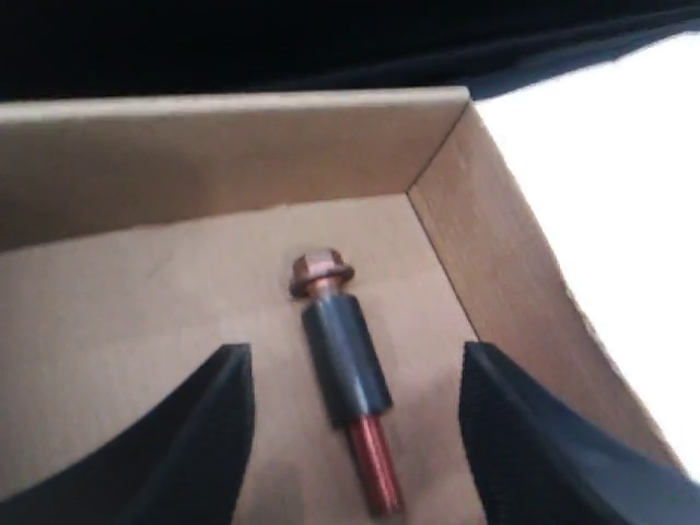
What's the depth to the cardboard box at pixel <220, 153>? (in millimetres) Number only.
140
Determine whether the spot at pixel <329, 260> or the spot at pixel <412, 238> is closer to the camera.
spot at pixel <329, 260>
I'd like the distance from the camera to the spot at pixel <662, 139>. (in millimetres) Number only.
287
Say how far the cardboard box at pixel <220, 153> is from the spot at pixel <405, 505>. (in millimetres) Number only.
107
What's the z-distance of the spot at pixel <216, 111> from the camera? (in millimetres) Number only.
124
